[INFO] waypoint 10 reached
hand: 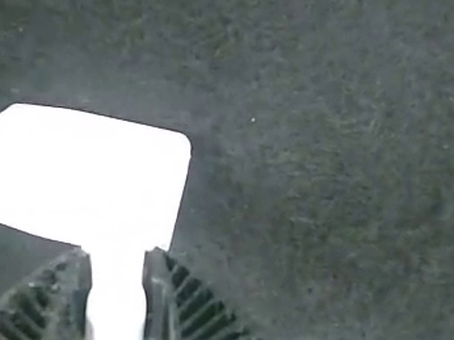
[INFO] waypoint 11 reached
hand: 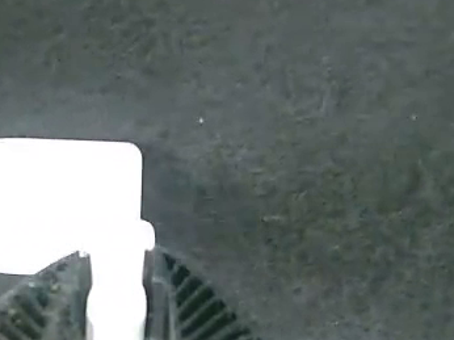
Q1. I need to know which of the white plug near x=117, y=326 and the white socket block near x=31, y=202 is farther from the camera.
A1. In terms of distance to the camera, between the white plug near x=117, y=326 and the white socket block near x=31, y=202 the larger belongs to the white socket block.

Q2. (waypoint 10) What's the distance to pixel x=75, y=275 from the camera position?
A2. The depth of pixel x=75, y=275 is 117 mm.

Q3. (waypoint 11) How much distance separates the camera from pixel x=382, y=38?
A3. Pixel x=382, y=38 appears at a camera distance of 139 mm.

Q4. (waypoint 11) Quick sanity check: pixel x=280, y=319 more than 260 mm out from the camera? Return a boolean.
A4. False

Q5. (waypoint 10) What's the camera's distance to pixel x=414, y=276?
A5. The depth at pixel x=414, y=276 is 180 mm.

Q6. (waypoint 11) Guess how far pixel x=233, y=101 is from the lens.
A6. The range from the camera to pixel x=233, y=101 is 142 mm.

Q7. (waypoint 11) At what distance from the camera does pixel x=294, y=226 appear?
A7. Pixel x=294, y=226 appears at a camera distance of 158 mm.

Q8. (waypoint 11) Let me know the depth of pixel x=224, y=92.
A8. The distance from the camera to pixel x=224, y=92 is 141 mm.

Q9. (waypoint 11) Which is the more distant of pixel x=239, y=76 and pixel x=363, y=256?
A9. Of the two, pixel x=239, y=76 and pixel x=363, y=256, the farther is pixel x=363, y=256.

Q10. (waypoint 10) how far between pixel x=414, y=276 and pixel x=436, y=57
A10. The straight-line distance between pixel x=414, y=276 and pixel x=436, y=57 is 64 mm.

